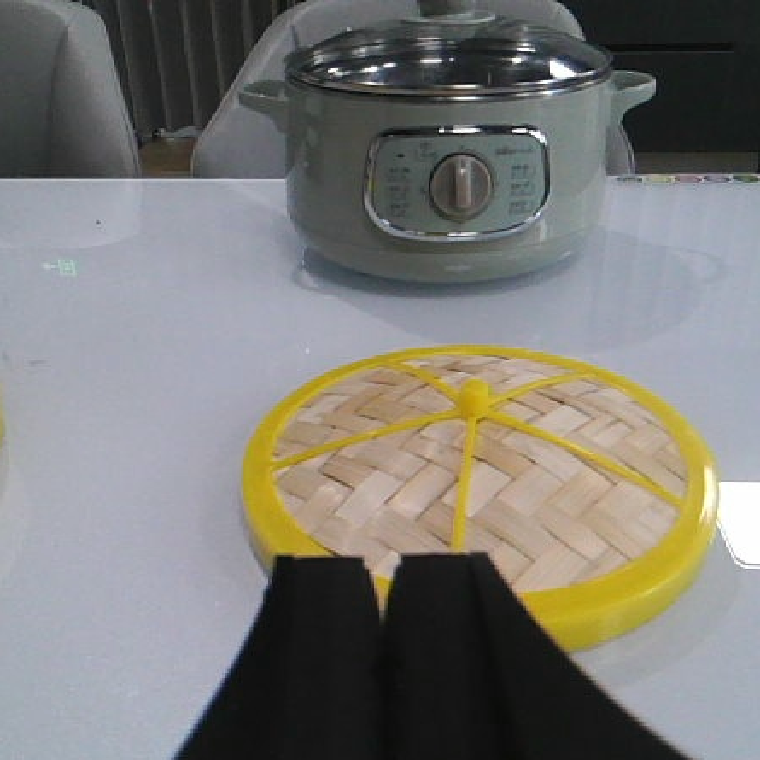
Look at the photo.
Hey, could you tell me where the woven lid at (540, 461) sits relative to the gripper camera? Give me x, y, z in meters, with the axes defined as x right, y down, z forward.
0.073, 0.031, 0.366
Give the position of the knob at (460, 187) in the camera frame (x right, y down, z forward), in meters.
0.056, -0.130, 0.540
